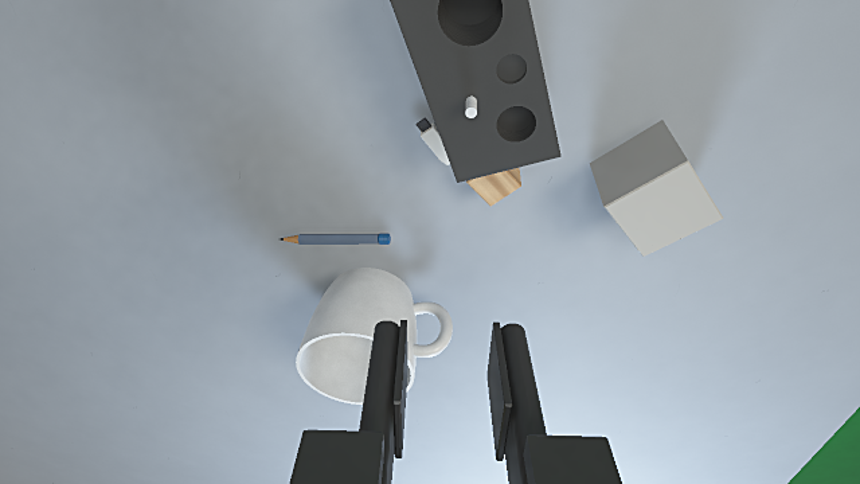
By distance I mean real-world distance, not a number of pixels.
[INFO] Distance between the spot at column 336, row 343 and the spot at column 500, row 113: 26.9 centimetres
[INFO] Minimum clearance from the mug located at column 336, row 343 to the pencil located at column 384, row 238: 2.8 centimetres
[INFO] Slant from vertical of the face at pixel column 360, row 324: 1 degree
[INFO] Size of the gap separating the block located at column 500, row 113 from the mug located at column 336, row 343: 13.3 centimetres
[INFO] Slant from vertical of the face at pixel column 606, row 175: 0 degrees
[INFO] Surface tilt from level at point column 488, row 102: 0 degrees
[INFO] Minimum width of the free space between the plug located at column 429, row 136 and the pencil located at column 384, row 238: 8.0 centimetres
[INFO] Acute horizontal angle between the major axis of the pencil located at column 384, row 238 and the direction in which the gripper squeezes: 5 degrees
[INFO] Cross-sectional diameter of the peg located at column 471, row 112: 0.6 centimetres
